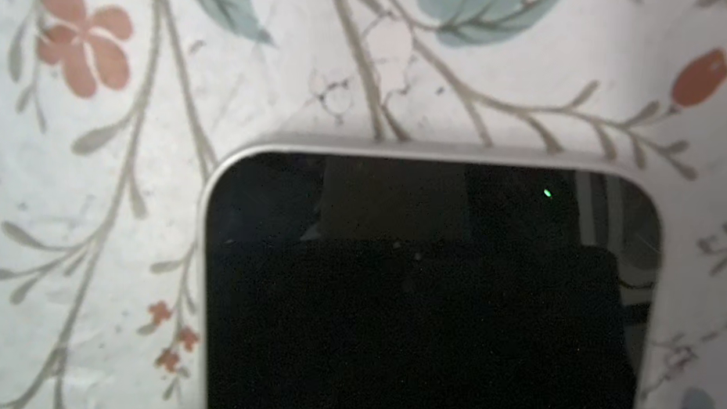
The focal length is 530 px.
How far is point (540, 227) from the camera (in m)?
0.086
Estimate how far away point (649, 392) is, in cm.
9.5
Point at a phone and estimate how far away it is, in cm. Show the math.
Pixel: (430, 291)
Opposite edges: (206, 400), (635, 400)
Size in the image = 635 − 206 = 429 px
Actual size ≈ 7.6 cm
Distance from the camera = focal length × actual size ÷ size in the image = 530 × 7.6 ÷ 429 = 9.4 cm
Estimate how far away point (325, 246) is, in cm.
8.5
